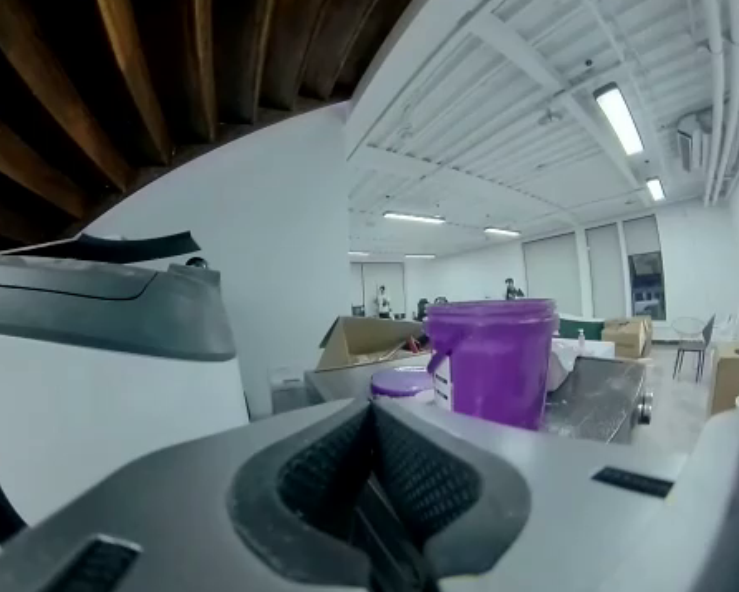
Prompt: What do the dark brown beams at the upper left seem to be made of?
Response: They seem to be made of wood.

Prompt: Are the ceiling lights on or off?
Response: The ceiling lights are on.

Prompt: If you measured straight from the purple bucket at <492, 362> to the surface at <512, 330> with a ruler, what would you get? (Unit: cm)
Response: 3.7 centimeters

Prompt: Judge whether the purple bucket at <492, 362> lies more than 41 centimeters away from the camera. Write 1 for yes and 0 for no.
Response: 0

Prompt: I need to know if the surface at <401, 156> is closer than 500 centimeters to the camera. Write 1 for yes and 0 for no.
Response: 1

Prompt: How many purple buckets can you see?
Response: I can see one purple bucket.

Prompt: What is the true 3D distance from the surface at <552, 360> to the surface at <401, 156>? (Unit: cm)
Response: 277.4 centimeters

